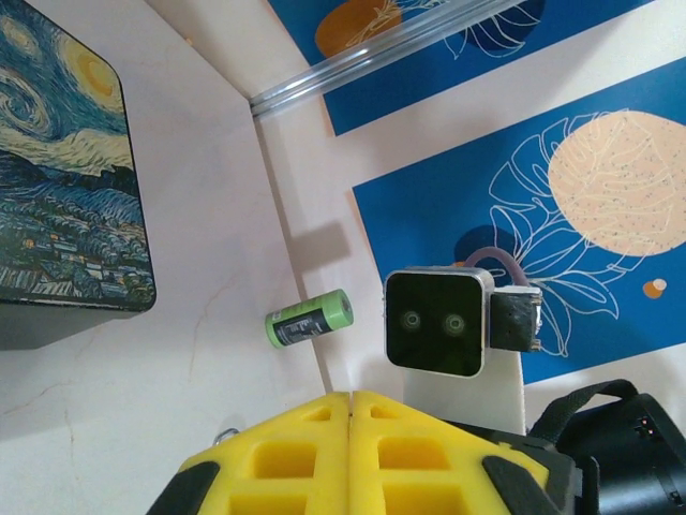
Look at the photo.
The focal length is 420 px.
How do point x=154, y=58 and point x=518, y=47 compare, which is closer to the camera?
Point x=154, y=58
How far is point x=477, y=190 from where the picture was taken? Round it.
0.74 m
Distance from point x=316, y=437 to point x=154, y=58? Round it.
0.58 m
